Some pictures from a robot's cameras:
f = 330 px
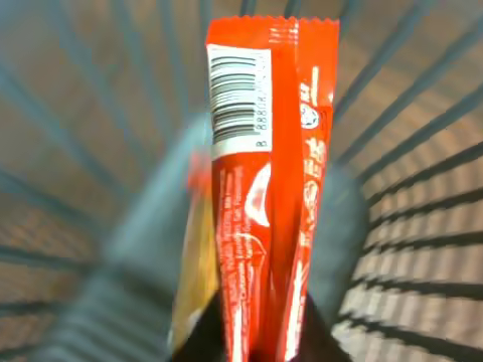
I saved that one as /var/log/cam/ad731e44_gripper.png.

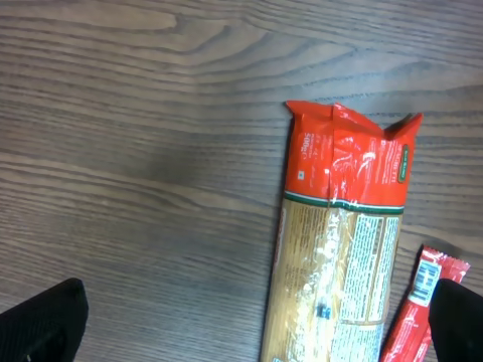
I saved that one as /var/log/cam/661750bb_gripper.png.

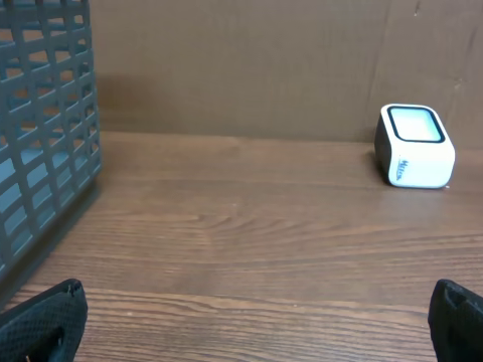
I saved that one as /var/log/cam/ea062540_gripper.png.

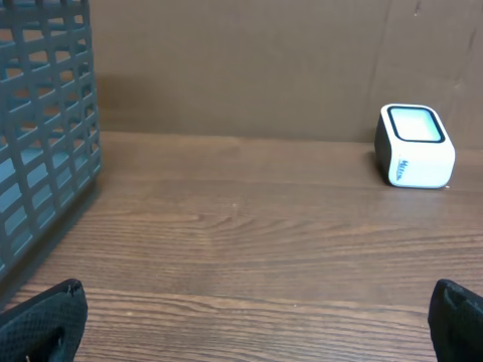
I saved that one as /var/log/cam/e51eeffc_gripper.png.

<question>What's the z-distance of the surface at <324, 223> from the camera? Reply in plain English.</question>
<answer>The surface at <324, 223> is at a depth of 394 mm.</answer>
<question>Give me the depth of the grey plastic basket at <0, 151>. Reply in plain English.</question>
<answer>The distance from the camera to the grey plastic basket at <0, 151> comes out to 244 mm.</answer>
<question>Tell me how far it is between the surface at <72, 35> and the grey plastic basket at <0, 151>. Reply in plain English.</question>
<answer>In the real scene, the surface at <72, 35> and the grey plastic basket at <0, 151> are separated by 144 mm, point to point.</answer>
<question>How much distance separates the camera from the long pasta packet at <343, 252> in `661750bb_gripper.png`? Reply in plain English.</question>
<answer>The distance from the camera to the long pasta packet at <343, 252> in `661750bb_gripper.png` comes out to 212 mm.</answer>
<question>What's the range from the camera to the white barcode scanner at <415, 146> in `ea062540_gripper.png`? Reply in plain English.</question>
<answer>The white barcode scanner at <415, 146> in `ea062540_gripper.png` is at a depth of 444 mm.</answer>
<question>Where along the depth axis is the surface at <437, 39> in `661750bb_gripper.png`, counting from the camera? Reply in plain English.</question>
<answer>The camera sees the surface at <437, 39> in `661750bb_gripper.png` at a depth of 226 mm.</answer>
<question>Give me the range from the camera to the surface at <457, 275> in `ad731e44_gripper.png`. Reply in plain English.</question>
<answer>Seen from the camera, the surface at <457, 275> in `ad731e44_gripper.png` lies at a depth of 204 mm.</answer>
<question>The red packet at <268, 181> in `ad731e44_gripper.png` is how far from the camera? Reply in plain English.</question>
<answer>The distance from the camera to the red packet at <268, 181> in `ad731e44_gripper.png` is 68 mm.</answer>
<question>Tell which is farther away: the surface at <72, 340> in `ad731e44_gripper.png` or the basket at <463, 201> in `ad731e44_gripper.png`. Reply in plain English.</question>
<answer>Of the surface at <72, 340> in `ad731e44_gripper.png` and the basket at <463, 201> in `ad731e44_gripper.png`, the camera is farther from the surface at <72, 340> in `ad731e44_gripper.png`.</answer>
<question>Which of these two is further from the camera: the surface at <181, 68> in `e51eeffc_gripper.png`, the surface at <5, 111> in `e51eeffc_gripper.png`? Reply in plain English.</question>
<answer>Between the surface at <5, 111> in `e51eeffc_gripper.png` and the surface at <181, 68> in `e51eeffc_gripper.png`, the one that lies farther from the camera is the surface at <181, 68> in `e51eeffc_gripper.png`.</answer>
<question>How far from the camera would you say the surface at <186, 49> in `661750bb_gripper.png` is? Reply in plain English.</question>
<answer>The surface at <186, 49> in `661750bb_gripper.png` has a depth from the camera of 239 mm.</answer>
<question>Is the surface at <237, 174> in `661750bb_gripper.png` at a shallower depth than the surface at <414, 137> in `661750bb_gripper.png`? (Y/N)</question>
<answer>N</answer>
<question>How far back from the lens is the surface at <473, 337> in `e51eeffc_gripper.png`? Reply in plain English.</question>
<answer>Along the camera's viewing axis, the surface at <473, 337> in `e51eeffc_gripper.png` is 66 mm out.</answer>
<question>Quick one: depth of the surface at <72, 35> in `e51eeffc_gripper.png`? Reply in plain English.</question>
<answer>The image puts the surface at <72, 35> in `e51eeffc_gripper.png` at a depth of 322 mm.</answer>
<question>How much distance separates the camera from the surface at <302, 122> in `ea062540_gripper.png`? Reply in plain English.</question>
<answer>The image puts the surface at <302, 122> in `ea062540_gripper.png` at a depth of 606 mm.</answer>
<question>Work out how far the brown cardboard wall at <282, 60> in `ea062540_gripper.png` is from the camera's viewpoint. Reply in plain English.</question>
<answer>The brown cardboard wall at <282, 60> in `ea062540_gripper.png` appears at a camera distance of 556 mm.</answer>
